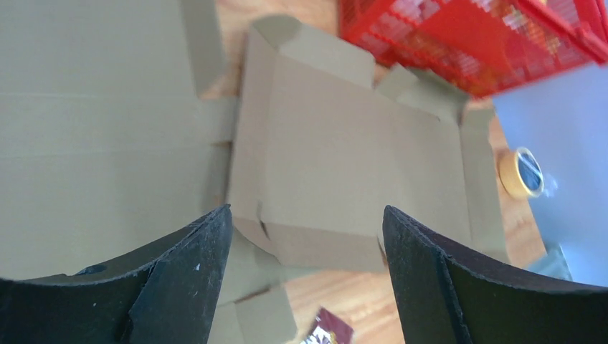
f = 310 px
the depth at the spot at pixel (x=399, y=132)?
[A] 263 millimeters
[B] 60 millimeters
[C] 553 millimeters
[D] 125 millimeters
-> [C] 553 millimeters
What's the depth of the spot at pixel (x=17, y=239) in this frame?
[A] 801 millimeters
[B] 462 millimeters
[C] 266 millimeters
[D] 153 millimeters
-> [C] 266 millimeters
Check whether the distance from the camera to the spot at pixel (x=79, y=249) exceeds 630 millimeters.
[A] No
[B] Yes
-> [A] No
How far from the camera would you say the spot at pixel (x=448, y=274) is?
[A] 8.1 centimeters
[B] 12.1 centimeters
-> [A] 8.1 centimeters
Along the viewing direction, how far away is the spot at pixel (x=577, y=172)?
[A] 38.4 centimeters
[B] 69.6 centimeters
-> [B] 69.6 centimeters
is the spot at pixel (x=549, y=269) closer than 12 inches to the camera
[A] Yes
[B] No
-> [B] No
